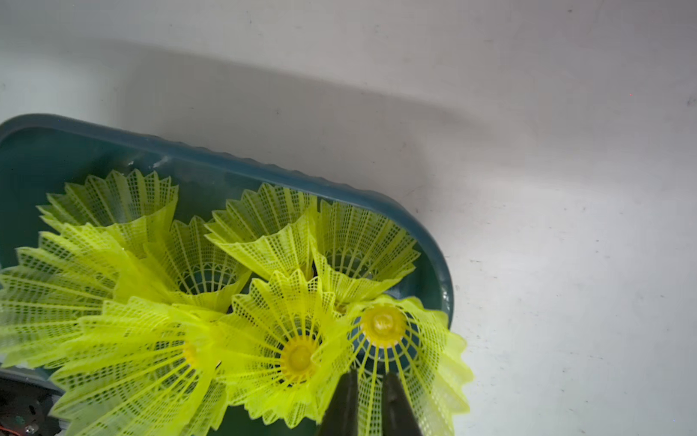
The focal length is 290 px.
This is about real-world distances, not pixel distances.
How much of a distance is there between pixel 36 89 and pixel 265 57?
0.17 meters

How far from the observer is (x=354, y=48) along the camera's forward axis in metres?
0.17

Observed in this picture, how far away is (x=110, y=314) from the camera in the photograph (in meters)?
0.13

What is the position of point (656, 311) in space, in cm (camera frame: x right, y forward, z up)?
(20.0, 17.5, -5.7)

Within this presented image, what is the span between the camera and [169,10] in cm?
17.7

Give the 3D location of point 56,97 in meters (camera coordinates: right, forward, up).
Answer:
(-0.195, 0.205, 0.075)

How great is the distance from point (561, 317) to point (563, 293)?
1.8 centimetres

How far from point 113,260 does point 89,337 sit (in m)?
0.05

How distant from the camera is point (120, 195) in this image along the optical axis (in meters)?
0.20

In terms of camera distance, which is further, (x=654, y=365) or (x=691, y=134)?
(x=654, y=365)

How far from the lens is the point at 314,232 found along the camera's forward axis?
0.15 m

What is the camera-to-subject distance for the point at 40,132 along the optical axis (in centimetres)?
14.4

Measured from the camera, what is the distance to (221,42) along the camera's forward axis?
177 millimetres

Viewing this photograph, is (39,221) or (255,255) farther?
(39,221)

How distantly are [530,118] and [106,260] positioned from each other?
24.9cm

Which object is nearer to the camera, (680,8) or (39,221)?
(680,8)

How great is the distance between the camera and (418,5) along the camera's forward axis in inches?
6.09

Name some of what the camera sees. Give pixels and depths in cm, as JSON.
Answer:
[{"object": "held shuttlecock", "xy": [394, 348], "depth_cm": 15.8}]
